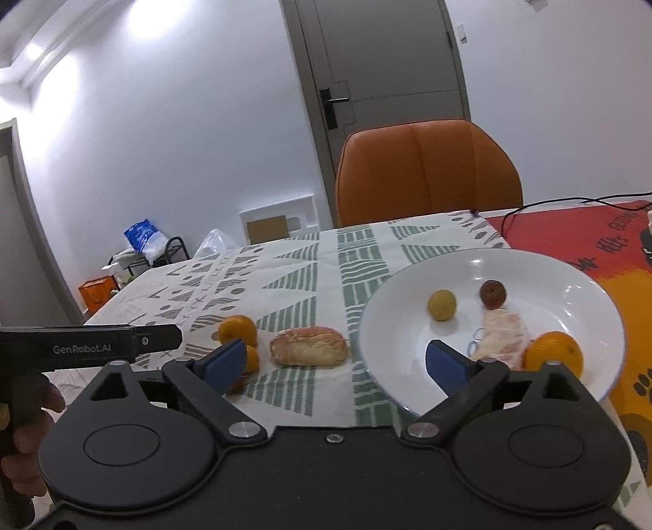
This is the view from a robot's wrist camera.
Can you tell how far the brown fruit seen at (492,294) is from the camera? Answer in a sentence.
That's 23.6 cm.
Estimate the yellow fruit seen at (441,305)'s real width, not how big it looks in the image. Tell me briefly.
Somewhere near 2.6 cm.
